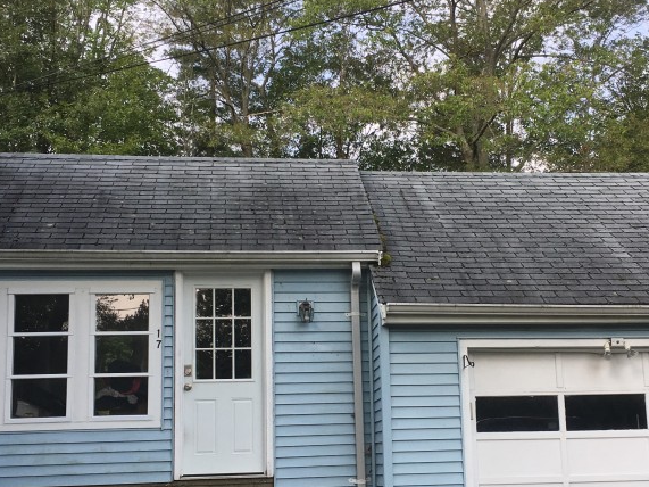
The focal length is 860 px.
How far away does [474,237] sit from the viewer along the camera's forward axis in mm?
9658

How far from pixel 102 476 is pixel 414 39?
737 inches

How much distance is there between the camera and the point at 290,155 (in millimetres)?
22430

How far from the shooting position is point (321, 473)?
8.21m

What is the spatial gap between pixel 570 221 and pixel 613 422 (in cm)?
289

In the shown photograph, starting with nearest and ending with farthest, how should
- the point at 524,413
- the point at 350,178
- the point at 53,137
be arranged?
the point at 524,413
the point at 350,178
the point at 53,137

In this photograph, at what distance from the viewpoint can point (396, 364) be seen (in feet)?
26.5

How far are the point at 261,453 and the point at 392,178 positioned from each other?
451cm

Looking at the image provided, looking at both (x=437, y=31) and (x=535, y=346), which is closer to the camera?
(x=535, y=346)

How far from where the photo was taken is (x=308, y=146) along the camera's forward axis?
74.6 feet

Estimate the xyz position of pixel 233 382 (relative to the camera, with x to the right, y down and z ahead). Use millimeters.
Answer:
(-895, 1375, 8465)

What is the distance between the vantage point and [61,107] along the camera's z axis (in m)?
21.7

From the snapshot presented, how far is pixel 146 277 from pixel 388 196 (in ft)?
11.2

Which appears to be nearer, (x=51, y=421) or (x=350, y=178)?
(x=51, y=421)

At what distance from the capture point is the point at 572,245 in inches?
377

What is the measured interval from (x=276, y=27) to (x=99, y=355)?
17.5 meters

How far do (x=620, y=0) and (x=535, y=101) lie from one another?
5.09m

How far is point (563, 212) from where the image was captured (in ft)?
34.6

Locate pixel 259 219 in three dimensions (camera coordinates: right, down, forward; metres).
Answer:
(-0.69, -0.26, 9.32)

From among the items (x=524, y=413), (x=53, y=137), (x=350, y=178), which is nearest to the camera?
(x=524, y=413)

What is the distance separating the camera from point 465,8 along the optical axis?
24.3m

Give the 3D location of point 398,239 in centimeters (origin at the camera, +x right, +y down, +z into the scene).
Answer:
(81, -4, 945)

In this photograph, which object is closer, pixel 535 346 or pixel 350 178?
pixel 535 346
